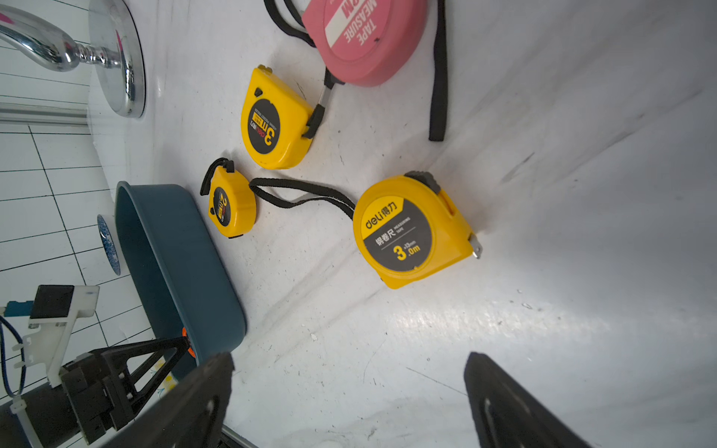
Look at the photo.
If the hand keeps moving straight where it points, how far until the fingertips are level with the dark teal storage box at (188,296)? About 15.0 centimetres.
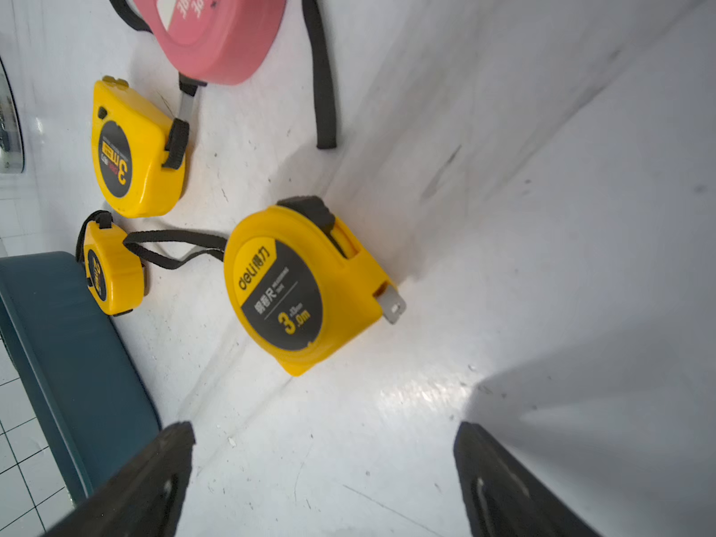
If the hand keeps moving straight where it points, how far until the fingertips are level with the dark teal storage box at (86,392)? About 12.1 centimetres.
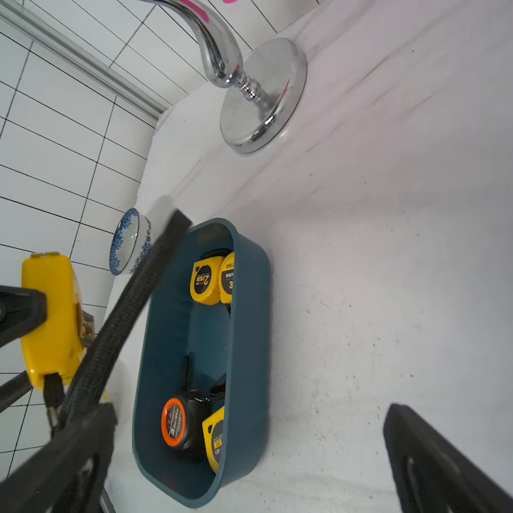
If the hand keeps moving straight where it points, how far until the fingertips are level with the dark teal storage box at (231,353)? About 12.2 centimetres.
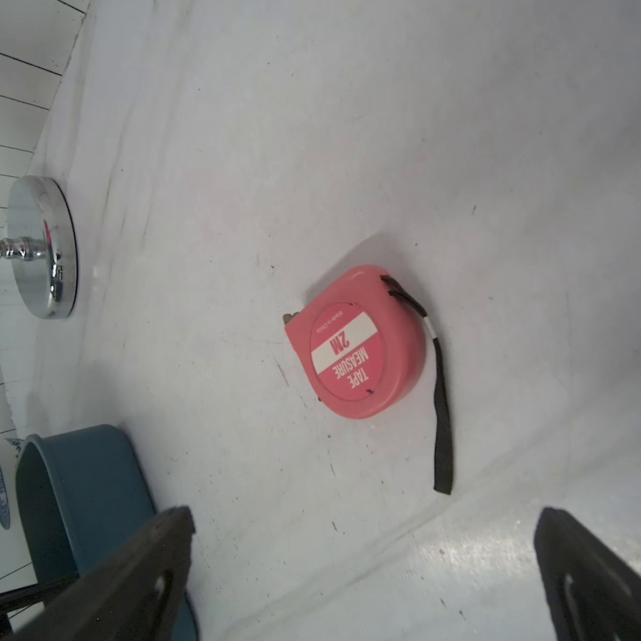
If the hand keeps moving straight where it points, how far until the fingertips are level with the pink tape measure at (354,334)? About 7.5 centimetres.
